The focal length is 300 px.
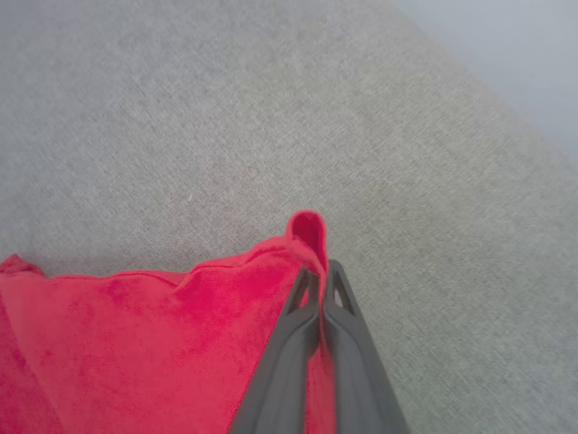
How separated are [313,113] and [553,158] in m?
0.17

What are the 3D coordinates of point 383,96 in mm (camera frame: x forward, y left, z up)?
(199, -65, 83)

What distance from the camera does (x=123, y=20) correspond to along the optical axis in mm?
234

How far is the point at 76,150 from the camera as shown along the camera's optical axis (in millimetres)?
209

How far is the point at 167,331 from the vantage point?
6.19 inches

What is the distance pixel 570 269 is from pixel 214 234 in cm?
21.8

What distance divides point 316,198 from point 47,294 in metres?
0.16

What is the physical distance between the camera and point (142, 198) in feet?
0.64

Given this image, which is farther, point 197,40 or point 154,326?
point 197,40

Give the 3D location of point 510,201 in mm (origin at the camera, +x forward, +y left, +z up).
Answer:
(175, -141, 10)

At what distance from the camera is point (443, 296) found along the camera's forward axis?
16.2 cm

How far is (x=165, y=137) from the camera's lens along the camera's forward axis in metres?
0.20

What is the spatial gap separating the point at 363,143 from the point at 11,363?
0.791 ft

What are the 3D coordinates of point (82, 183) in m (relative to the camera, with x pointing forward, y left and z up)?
(0.203, 0.134, 0.022)

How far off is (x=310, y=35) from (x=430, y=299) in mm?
200

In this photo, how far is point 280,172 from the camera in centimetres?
18.8

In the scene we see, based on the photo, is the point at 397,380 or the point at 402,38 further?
the point at 402,38

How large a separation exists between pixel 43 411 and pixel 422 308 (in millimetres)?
213

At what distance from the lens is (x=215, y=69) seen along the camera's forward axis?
21.3cm

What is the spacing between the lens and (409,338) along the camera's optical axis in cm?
15.8
